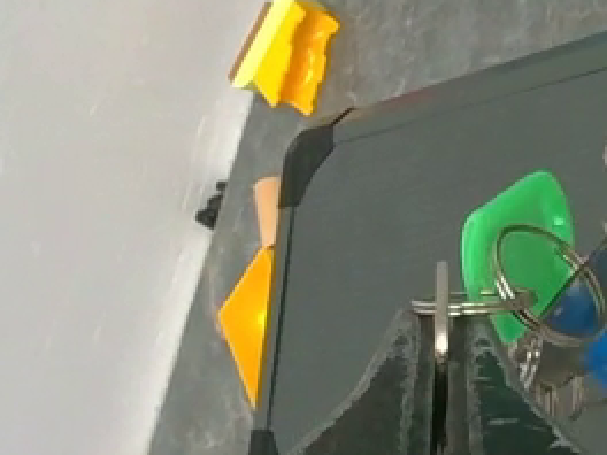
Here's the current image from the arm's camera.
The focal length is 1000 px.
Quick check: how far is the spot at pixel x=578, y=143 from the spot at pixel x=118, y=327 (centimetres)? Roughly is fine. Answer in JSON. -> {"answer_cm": 50}
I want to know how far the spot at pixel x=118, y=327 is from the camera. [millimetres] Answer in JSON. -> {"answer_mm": 793}
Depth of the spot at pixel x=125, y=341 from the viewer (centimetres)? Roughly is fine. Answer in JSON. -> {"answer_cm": 80}
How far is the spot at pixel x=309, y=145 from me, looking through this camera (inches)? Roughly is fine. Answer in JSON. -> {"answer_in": 20}
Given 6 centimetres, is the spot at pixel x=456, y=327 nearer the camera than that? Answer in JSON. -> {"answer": false}
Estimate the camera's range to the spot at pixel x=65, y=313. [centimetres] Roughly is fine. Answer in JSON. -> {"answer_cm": 77}
